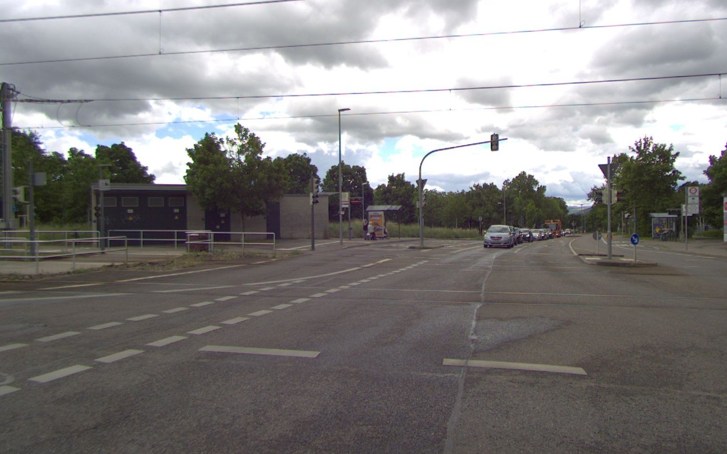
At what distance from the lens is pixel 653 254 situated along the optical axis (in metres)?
20.3

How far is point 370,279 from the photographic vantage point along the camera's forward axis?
11.9 m

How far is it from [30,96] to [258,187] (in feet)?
43.0

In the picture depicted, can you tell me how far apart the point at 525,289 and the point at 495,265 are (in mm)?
5357

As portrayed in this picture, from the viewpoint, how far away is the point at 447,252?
20.7 meters

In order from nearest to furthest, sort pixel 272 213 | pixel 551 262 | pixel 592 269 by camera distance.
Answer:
pixel 592 269
pixel 551 262
pixel 272 213

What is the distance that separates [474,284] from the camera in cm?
1095

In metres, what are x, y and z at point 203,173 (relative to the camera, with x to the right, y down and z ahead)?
(-9.46, -3.02, 26.62)

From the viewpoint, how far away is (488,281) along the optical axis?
11.6 meters

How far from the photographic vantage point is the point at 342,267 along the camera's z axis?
49.2ft

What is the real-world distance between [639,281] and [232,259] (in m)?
13.6

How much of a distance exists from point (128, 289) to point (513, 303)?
328 inches

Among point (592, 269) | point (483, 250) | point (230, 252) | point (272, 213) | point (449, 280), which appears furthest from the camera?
point (272, 213)

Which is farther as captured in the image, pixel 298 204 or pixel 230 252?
pixel 298 204

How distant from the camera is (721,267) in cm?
1500

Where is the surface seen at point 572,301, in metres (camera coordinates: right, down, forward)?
(4.03, 1.38, 8.68)

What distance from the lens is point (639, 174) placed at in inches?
1978

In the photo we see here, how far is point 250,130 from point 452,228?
1558 inches

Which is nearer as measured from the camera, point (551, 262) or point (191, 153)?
point (551, 262)

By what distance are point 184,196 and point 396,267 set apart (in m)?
21.3

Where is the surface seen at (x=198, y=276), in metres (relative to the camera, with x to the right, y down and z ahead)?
(-4.38, 1.27, 12.09)

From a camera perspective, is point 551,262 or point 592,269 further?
point 551,262

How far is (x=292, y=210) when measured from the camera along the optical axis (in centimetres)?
3518
